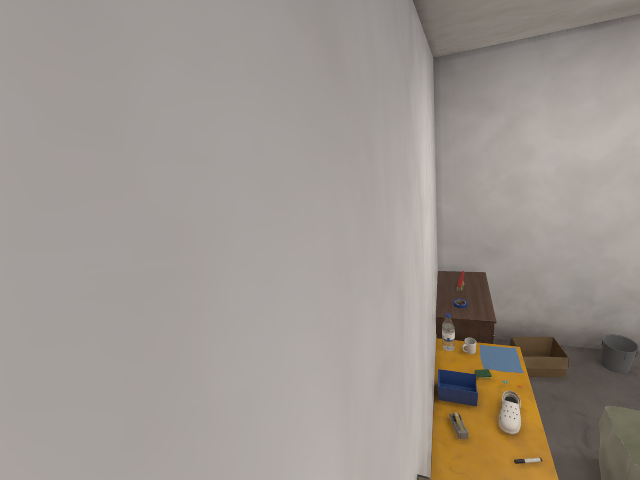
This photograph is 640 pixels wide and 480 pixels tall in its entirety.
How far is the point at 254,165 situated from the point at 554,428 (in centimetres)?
340.2

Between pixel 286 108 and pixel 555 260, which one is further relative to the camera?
pixel 555 260

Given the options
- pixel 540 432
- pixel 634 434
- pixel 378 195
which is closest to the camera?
pixel 378 195

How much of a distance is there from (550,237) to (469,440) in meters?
2.061

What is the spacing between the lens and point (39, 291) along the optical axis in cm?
8.1

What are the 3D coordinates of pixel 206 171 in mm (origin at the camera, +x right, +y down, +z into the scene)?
(-50, -30, 138)

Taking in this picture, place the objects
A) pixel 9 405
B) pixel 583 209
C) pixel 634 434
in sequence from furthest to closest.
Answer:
1. pixel 583 209
2. pixel 634 434
3. pixel 9 405

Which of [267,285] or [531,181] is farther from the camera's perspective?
[531,181]

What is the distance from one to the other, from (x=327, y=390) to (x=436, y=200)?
311.9cm

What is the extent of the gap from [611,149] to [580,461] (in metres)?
2.382

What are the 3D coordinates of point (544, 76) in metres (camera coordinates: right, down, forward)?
(1.766, -1.286, 2.462)

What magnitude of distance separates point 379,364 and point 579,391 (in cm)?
338.0

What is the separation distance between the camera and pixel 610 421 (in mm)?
1961

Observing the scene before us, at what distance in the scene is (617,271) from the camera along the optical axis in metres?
2.826

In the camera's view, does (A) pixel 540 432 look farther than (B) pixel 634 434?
No

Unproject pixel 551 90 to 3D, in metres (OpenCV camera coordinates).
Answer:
(1.836, -1.185, 2.482)

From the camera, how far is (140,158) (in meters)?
0.108

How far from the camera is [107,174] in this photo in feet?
0.320

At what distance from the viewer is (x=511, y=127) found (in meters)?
2.669

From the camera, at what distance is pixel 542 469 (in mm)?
1602

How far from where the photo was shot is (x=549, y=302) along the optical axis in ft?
10.303

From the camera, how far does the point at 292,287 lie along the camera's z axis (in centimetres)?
21.3

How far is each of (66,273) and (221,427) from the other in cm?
10.0
